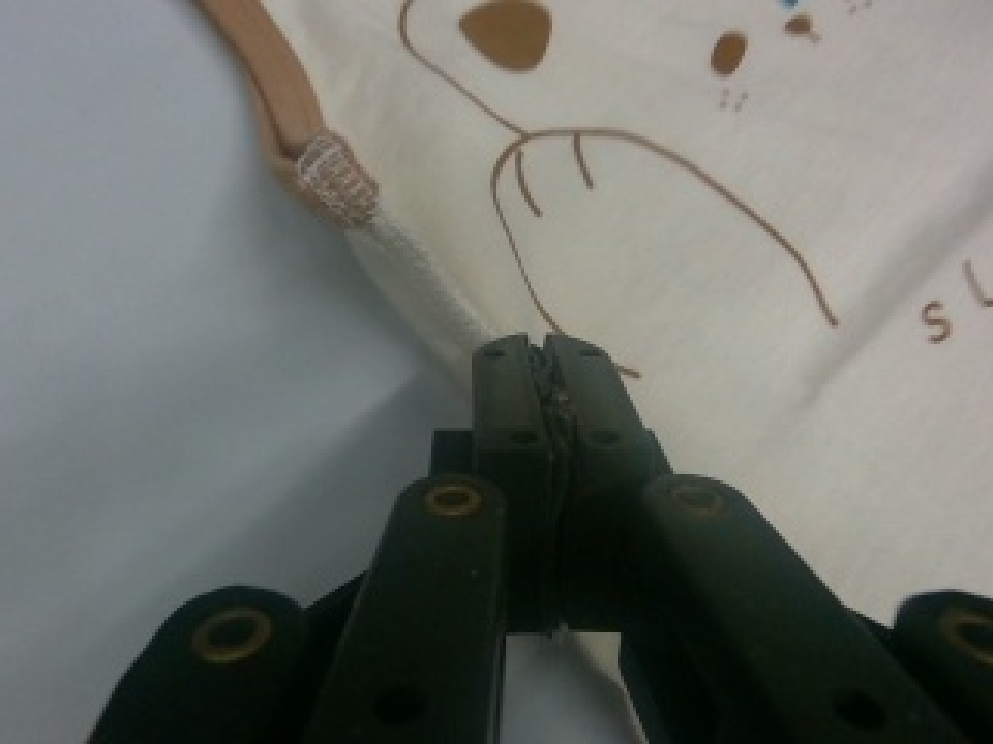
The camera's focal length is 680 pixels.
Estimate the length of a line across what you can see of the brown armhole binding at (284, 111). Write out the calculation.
Real span ≈ 1.4 cm
Endpoints: (257, 128), (313, 94)
Span in the image = √((313 − 257)² + (128 − 94)²) = 66 px
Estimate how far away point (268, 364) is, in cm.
12.0
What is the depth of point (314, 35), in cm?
14.7
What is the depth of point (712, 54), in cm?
15.1
